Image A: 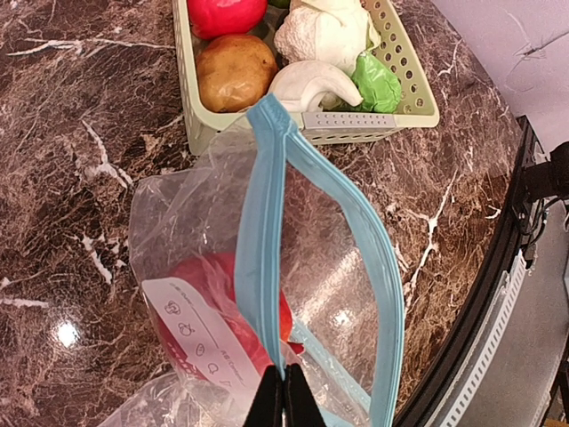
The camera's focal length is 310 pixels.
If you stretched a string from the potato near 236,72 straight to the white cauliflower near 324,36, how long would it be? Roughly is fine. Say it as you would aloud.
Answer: Seven centimetres.
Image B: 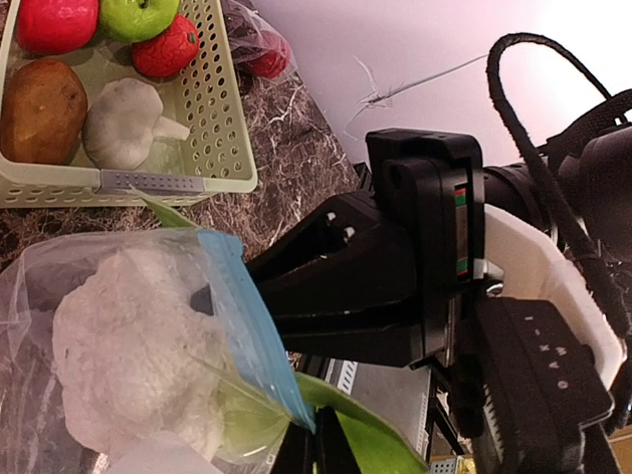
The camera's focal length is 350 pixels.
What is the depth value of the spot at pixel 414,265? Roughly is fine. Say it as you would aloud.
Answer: Ten centimetres.
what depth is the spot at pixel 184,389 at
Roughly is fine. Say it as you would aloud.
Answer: Ten centimetres.
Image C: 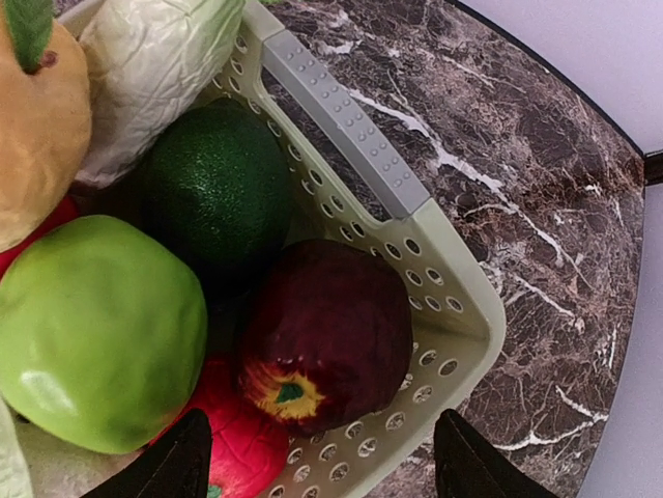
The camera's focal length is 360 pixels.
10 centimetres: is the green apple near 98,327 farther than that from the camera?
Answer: No.
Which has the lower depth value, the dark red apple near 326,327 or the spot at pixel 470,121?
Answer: The dark red apple near 326,327.
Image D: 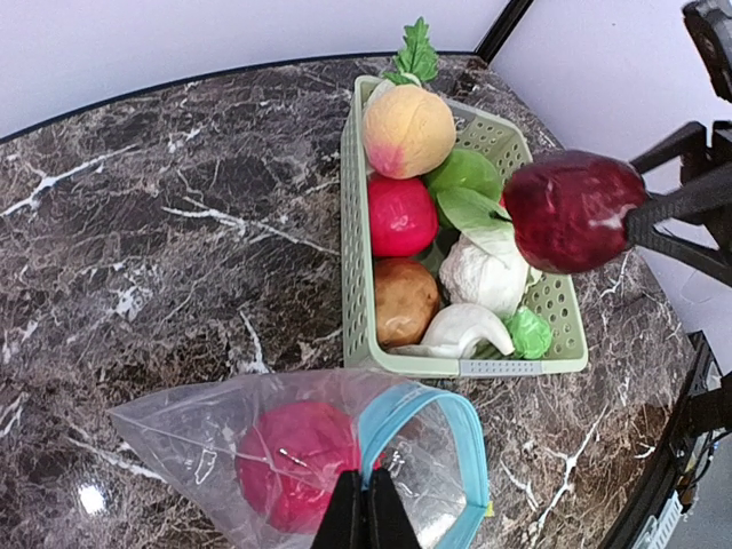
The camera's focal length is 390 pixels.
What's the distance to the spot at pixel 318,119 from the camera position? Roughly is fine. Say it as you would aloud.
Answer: Forty-four centimetres.
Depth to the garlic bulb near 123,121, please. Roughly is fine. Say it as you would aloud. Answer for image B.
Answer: Twenty-three centimetres.
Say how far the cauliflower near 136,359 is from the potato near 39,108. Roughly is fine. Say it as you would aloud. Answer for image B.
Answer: Seventeen centimetres.
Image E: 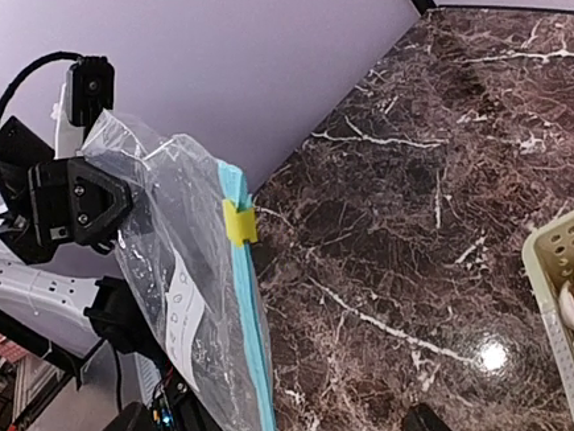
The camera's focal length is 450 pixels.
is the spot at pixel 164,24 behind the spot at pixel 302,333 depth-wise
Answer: Yes.
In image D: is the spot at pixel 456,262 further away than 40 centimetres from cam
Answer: No.
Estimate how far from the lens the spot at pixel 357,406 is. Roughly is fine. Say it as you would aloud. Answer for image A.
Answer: Twenty-four centimetres.
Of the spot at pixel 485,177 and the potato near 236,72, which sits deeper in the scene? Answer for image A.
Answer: The spot at pixel 485,177.
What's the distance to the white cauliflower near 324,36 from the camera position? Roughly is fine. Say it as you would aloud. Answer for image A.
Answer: Nineteen centimetres.
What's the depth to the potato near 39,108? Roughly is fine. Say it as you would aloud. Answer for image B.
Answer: Fifteen centimetres.
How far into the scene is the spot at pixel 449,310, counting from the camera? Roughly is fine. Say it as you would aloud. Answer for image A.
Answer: Thirty-one centimetres.
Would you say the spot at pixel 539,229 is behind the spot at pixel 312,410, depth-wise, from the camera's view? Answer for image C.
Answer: Yes.
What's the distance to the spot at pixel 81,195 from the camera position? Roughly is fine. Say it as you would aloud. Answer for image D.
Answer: Thirty centimetres.
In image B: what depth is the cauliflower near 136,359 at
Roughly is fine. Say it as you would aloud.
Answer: Ten centimetres.
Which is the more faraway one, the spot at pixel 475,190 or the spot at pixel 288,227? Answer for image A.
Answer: The spot at pixel 475,190.
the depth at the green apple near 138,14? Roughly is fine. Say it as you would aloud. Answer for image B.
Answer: Twenty-one centimetres.
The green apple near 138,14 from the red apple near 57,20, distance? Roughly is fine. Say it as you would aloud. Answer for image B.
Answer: Seven centimetres.
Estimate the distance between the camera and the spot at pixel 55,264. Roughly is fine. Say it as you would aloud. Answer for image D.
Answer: Twenty-seven centimetres.
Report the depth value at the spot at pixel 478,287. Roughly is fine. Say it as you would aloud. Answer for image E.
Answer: Forty centimetres.
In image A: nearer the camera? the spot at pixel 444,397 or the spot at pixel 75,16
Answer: The spot at pixel 75,16.
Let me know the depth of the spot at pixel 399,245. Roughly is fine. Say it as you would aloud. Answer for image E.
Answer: Fifty centimetres.
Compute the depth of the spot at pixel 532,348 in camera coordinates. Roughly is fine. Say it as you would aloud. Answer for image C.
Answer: Twenty-three centimetres.
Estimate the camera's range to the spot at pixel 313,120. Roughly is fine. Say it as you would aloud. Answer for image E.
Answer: Eighty-two centimetres.
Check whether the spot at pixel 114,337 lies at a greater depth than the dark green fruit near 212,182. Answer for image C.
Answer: No.
